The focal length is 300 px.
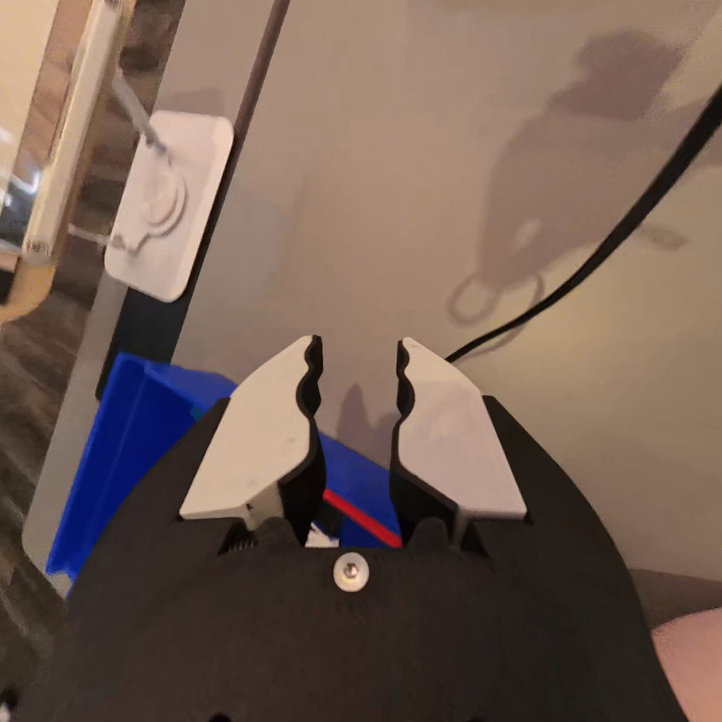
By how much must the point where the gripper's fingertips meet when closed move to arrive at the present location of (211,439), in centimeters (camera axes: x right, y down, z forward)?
(-3.7, 2.9, -6.6)

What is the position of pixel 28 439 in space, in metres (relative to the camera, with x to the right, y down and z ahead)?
(-1.945, 0.459, 1.773)

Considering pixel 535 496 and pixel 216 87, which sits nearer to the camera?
pixel 535 496

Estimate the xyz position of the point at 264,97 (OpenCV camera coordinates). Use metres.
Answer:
(-0.110, -0.299, 0.344)

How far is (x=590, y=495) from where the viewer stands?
8.65 inches

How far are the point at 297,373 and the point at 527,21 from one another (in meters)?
0.36

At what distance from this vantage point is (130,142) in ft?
5.07

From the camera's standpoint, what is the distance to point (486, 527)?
61 millimetres

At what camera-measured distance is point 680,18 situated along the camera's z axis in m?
0.21

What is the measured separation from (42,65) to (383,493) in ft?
1.29

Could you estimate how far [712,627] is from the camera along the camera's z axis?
0.609 feet

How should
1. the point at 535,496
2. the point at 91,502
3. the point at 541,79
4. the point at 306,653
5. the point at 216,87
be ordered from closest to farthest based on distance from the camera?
the point at 306,653 < the point at 535,496 < the point at 541,79 < the point at 91,502 < the point at 216,87

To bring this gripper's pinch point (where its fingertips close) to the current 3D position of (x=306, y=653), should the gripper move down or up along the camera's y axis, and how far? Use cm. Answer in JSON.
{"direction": "down", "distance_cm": 4.8}

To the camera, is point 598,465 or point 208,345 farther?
point 208,345

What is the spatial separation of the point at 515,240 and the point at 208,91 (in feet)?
1.36

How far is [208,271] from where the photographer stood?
36.0cm

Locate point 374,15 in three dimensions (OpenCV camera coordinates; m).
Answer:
(0.014, -0.343, 0.301)

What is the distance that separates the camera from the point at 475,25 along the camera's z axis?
0.872ft

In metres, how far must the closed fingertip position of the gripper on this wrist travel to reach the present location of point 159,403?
0.26

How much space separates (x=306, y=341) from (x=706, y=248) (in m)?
0.28

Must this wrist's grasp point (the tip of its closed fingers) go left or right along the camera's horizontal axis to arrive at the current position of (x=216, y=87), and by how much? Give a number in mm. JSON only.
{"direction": "left", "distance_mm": 176}

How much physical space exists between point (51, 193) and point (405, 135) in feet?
0.97

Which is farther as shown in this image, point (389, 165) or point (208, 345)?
point (208, 345)

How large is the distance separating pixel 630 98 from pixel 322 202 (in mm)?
256

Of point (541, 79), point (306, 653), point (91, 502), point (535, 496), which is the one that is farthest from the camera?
point (91, 502)

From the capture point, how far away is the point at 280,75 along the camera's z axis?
338mm

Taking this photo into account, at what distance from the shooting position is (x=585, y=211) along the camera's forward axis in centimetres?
23.0
